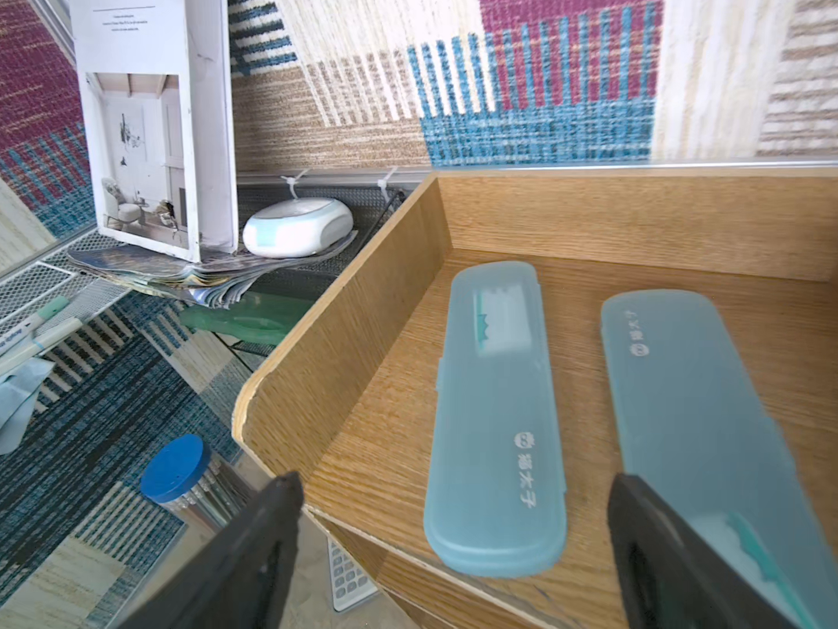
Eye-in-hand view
(1) Quick one: is the blue case @ <494, 514> under 1 inch wide?
Solution: No.
(2) What is the real-world size of the blue case @ <494, 514> at its longest?
Solution: Approximately 8.4 inches.
(3) Please report the distance between the lens and the blue case @ <494, 514>.
Solution: Approximately 7.8 inches.
